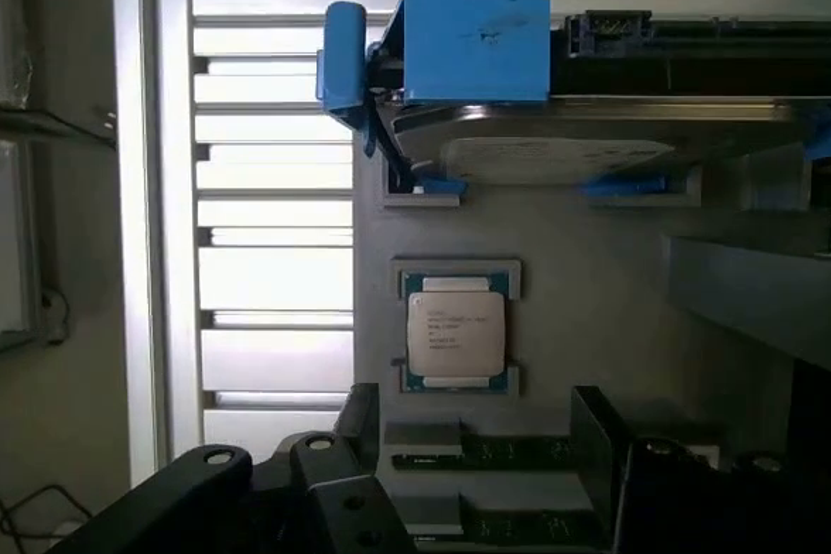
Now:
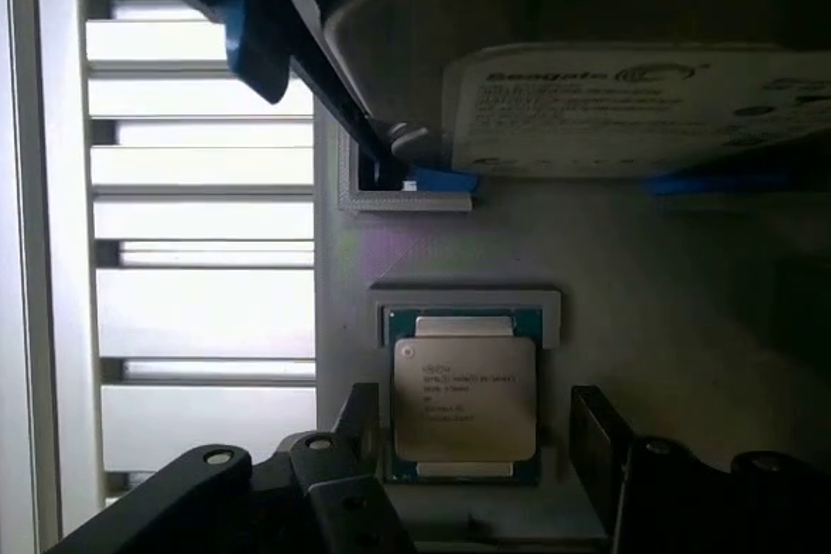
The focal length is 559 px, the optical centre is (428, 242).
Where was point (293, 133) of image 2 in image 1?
[338, 153]
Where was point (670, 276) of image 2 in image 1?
[597, 251]
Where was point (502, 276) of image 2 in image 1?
[482, 251]
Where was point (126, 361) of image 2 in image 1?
[215, 312]
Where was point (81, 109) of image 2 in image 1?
[189, 136]
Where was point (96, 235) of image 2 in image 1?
[199, 224]
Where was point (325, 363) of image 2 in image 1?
[360, 312]
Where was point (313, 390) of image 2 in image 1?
[351, 334]
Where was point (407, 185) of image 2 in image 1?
[417, 189]
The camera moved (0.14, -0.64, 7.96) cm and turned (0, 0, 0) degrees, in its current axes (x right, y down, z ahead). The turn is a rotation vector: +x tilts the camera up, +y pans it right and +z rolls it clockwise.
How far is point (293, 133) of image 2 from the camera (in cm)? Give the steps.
Same point in image 1: (338, 153)
Lens distortion: small
Corrected for the turn = (338, 153) rotated by (0, 0, 0) degrees = (338, 153)
Parallax in x = 338 - 293 = 45 px
Pixels from centre = 338 - 428 = -90 px
Depth = (focal length * move right - pixels from centre * move ahead) / parallax = (559 * 0.14 - (-90) * 7.96) / 45 = (78.26 - (-716.4)) / 45 = 794.66 / 45 = 17.7 cm
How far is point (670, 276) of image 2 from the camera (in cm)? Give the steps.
Same point in image 1: (597, 251)
Lens distortion: small
Corrected for the turn = (597, 251) rotated by (0, 0, 0) degrees = (597, 251)
Parallax in x = 597 - 670 = -73 px
Pixels from centre = 597 - 428 = 169 px
Depth = (focal length * move right - pixels from centre * move ahead) / parallax = (559 * 0.14 - 169 * 7.96) / (-73) = (78.26 - 1345.24) / (-73) = -1266.98 / (-73) = 17.4 cm
